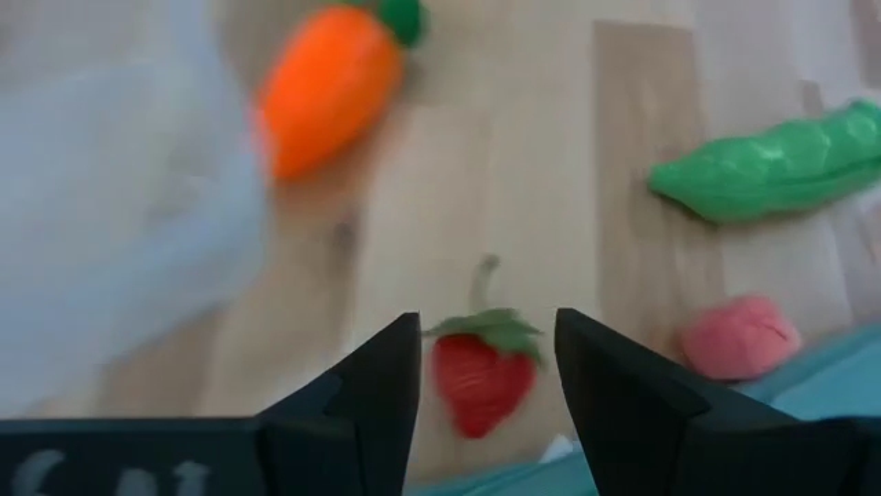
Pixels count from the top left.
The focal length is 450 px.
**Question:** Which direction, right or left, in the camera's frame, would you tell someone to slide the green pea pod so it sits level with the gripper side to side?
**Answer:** Left.

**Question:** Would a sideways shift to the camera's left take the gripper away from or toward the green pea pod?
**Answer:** Away from.

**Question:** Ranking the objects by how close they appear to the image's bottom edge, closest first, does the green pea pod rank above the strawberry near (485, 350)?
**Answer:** No.

